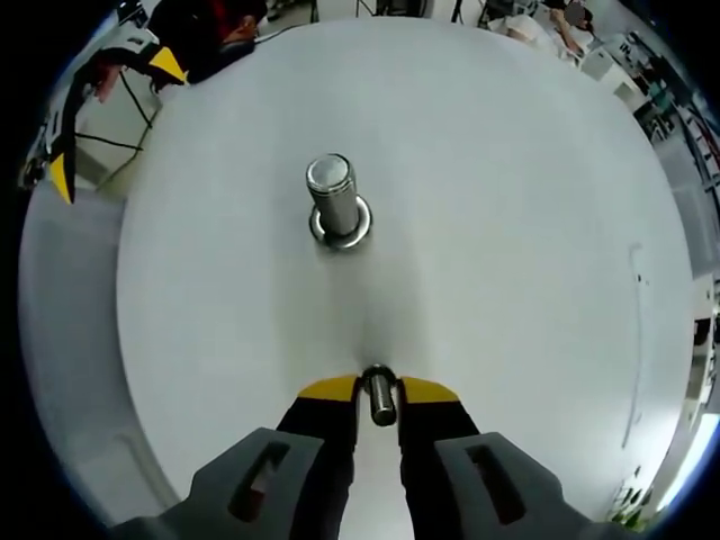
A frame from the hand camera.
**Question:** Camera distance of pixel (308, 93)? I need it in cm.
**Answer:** 17.3 cm.

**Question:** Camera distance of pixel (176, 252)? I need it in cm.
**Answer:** 14.8 cm.

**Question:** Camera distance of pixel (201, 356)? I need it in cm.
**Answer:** 13.6 cm.

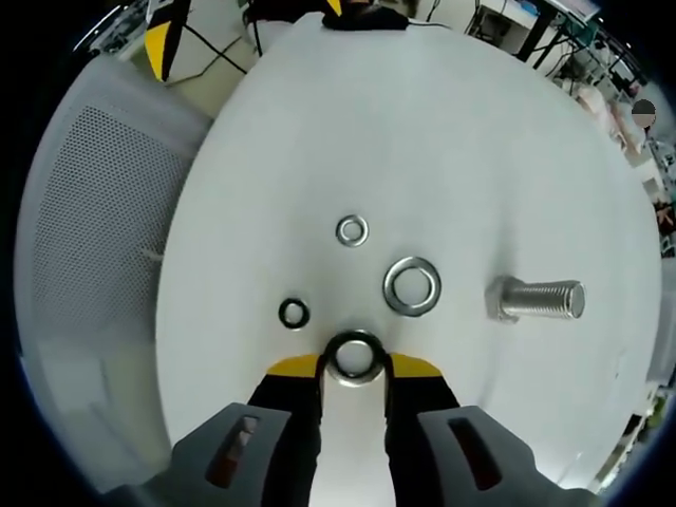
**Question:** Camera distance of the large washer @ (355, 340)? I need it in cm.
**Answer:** 12.0 cm.

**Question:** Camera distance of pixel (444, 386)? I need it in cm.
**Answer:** 6.9 cm.

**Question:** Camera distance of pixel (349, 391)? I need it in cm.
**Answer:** 11.7 cm.

